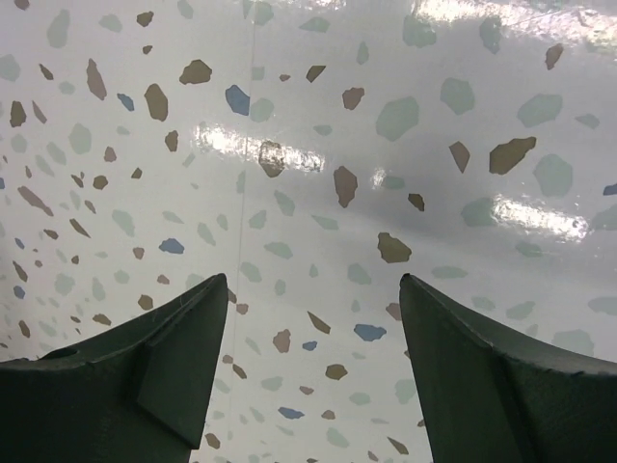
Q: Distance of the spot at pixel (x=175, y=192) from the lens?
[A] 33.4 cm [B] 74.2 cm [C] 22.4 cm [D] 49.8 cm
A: [C]
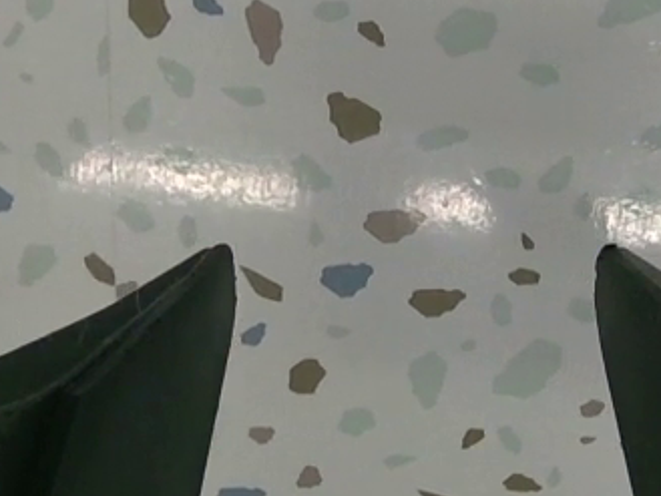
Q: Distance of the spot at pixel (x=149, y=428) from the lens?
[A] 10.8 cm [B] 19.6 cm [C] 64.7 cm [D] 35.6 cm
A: [A]
